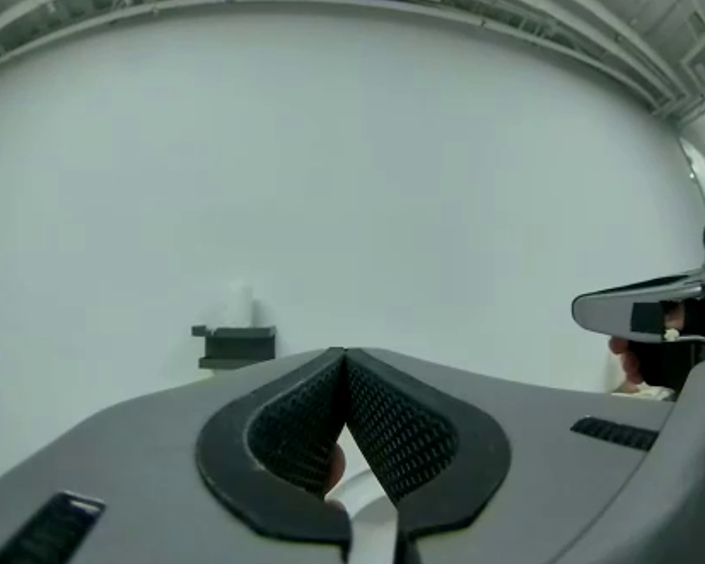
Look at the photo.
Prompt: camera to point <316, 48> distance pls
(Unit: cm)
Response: 75.7 centimeters

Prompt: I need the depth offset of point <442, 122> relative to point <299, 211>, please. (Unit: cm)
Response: 13.7 centimeters

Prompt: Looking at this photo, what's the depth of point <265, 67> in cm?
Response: 70.5 centimeters

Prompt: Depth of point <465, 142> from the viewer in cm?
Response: 79.7 centimeters

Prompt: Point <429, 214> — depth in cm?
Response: 72.4 centimeters

